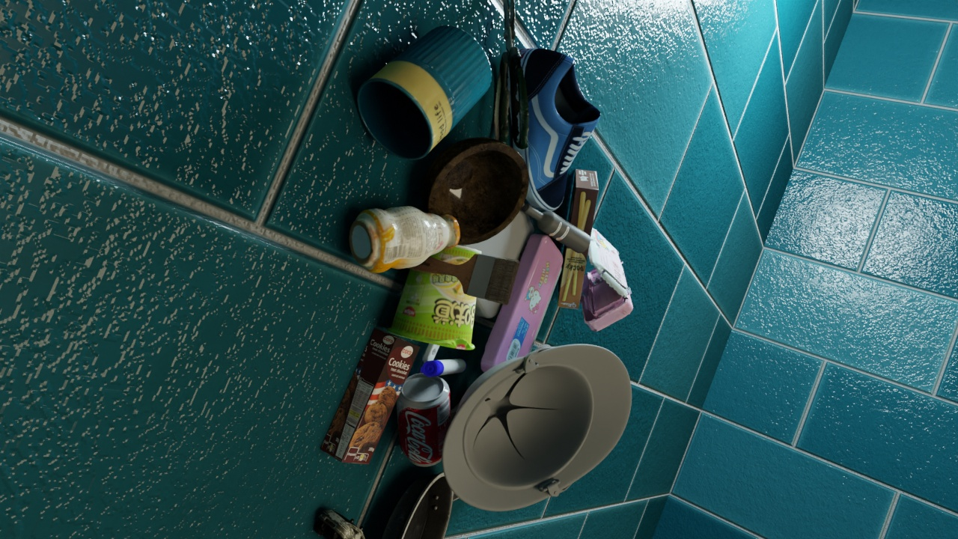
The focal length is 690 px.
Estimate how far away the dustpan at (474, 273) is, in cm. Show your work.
Edges: (417, 270), (526, 217)
Actual size across the line of sight ≈ 15.2 cm
Apparent size = √((526 - 417)² + (270 - 217)²) = 121 px
Depth = focal length · actual size / apparent size = 690 · 15.2 / 121 = 86.7 cm
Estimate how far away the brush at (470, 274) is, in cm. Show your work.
Edges: (412, 268), (510, 294)
Actual size across the line of sight ≈ 10.4 cm
Apparent size = √((510 - 412)² + (294 - 268)²) = 101 px
Depth = focal length · actual size / apparent size = 690 · 10.4 / 101 = 71.0 cm
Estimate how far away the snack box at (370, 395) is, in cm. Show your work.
Edges: (397, 336), (341, 461)
Actual size across the line of sight ≈ 15.0 cm
Apparent size = √((397 - 341)² + (461 - 336)²) = 137 px
Depth = focal length · actual size / apparent size = 690 · 15.0 / 137 = 75.5 cm
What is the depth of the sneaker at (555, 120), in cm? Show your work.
Edges: (550, 49), (555, 210)
Actual size across the line of sight ≈ 20.3 cm
Apparent size = √((555 - 550)² + (210 - 49)²) = 161 px
Depth = focal length · actual size / apparent size = 690 · 20.3 / 161 = 87.0 cm
